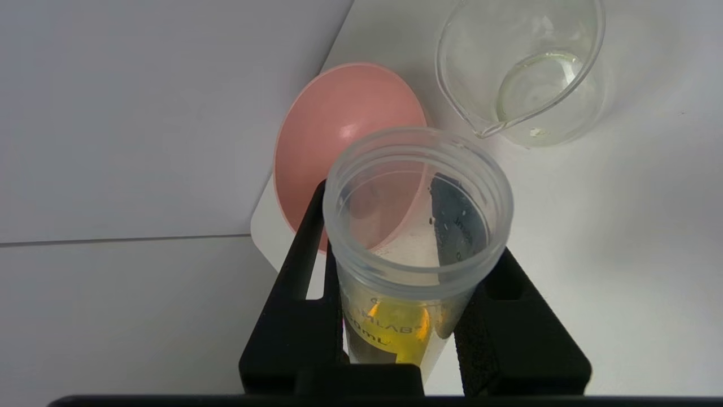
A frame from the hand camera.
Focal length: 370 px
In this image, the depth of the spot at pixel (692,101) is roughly 22.5 centimeters.
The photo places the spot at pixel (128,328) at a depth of 40.3 centimeters.
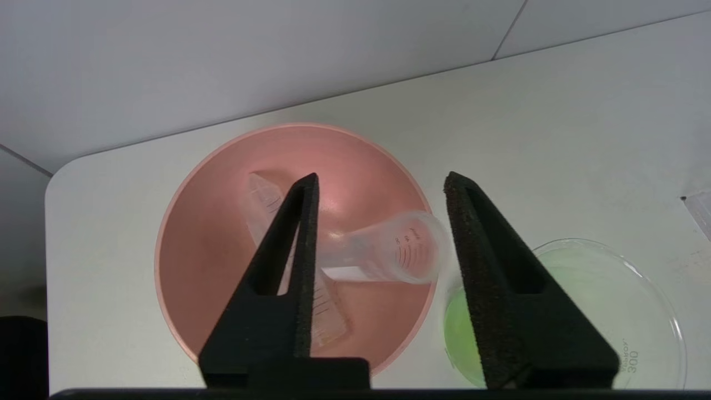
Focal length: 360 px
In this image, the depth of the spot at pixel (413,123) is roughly 31.6 centimeters.
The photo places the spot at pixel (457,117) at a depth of 32.1 centimeters.
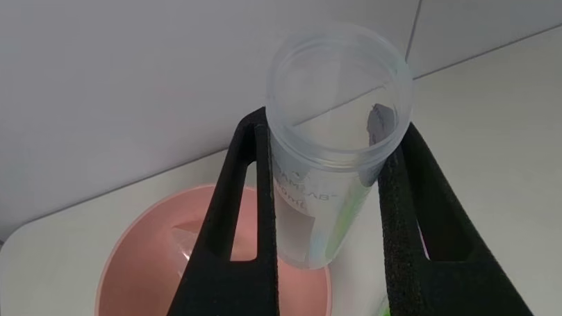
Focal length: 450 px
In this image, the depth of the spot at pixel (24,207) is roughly 37.7 centimeters.
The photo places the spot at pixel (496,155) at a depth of 40.3 centimeters.
